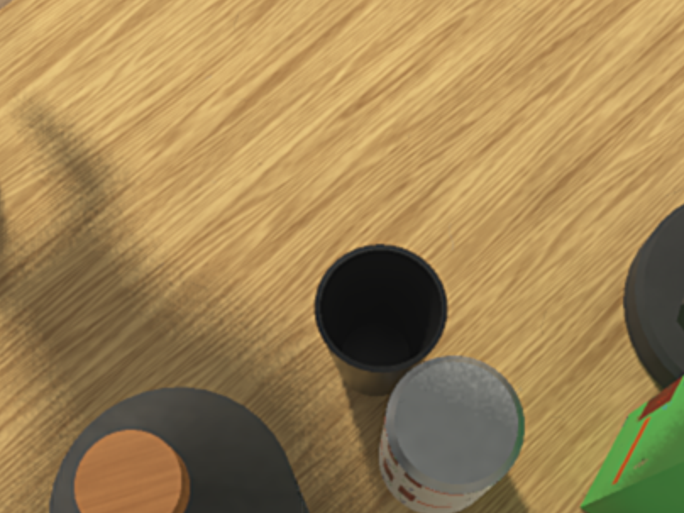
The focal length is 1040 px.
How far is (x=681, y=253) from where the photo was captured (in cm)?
60.2

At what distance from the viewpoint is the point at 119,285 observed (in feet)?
2.08

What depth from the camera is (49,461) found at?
599 mm

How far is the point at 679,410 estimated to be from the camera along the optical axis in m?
0.47

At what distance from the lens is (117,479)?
28.9 centimetres

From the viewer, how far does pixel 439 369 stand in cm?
49.1

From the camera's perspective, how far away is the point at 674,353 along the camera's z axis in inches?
22.93

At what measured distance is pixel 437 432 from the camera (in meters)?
0.48

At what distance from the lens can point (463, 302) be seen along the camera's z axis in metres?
0.63
